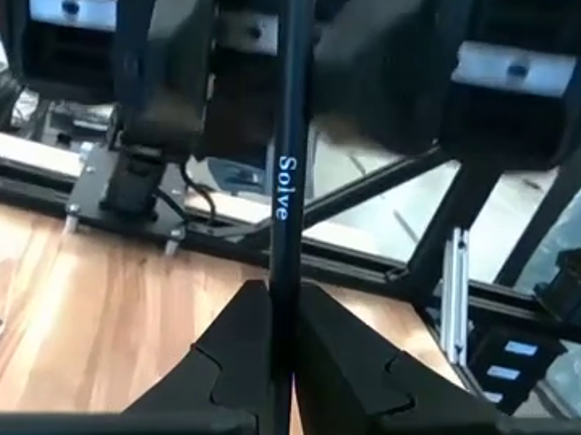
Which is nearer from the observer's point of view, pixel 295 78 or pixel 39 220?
pixel 295 78

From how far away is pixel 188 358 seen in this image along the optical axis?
0.070m

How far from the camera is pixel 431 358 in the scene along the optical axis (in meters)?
0.570

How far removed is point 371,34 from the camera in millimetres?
130

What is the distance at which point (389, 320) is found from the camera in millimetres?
605

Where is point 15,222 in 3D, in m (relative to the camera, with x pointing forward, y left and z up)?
(0.493, 0.272, -0.005)

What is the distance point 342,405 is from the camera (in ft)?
0.234

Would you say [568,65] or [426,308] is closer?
[568,65]

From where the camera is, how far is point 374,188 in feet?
1.947

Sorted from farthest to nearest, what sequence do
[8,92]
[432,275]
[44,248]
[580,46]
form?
[8,92], [432,275], [44,248], [580,46]

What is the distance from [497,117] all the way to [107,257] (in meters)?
0.415

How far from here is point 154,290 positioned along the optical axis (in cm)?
48.6

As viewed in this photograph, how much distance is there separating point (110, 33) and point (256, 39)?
4.9 centimetres

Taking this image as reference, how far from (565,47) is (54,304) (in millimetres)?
394

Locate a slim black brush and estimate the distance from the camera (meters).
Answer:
(284, 167), 0.093 meters

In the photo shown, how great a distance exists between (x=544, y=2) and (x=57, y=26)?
0.153m

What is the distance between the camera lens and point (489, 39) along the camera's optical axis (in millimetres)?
167

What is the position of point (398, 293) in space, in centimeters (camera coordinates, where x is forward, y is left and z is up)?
(65.6, -13.0, -9.3)
